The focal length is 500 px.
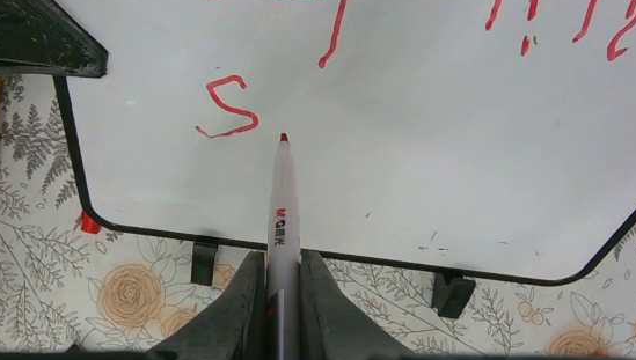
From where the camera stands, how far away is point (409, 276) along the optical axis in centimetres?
32.4

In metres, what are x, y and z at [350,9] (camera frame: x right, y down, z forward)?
(0.012, -0.066, 0.200)

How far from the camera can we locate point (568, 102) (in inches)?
8.95

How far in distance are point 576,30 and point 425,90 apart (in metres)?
0.061

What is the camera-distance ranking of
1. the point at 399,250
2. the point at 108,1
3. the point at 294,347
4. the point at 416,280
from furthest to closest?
the point at 416,280, the point at 399,250, the point at 108,1, the point at 294,347

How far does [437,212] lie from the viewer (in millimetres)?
276

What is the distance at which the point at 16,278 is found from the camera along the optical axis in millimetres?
297

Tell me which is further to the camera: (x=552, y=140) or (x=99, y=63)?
(x=552, y=140)

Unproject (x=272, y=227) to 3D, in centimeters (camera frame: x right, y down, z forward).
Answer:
(-1.4, 1.5, 15.7)

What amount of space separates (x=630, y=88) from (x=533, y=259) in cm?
11.6

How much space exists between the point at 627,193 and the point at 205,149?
0.215 meters

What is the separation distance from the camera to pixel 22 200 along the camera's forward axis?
0.303 m

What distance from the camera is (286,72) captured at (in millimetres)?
219

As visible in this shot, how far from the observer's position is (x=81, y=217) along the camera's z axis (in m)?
0.301

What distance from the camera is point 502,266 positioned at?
1.002 feet

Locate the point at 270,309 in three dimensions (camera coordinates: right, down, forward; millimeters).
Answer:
(-12, 32, 120)

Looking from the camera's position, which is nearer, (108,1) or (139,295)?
(108,1)

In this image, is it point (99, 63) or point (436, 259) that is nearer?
point (99, 63)

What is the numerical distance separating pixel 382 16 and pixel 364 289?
0.179 meters

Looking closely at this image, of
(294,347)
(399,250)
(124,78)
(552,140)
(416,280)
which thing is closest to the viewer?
(294,347)

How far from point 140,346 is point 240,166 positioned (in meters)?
0.140

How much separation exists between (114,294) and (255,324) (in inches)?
9.58

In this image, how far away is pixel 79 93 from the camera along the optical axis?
0.226 m
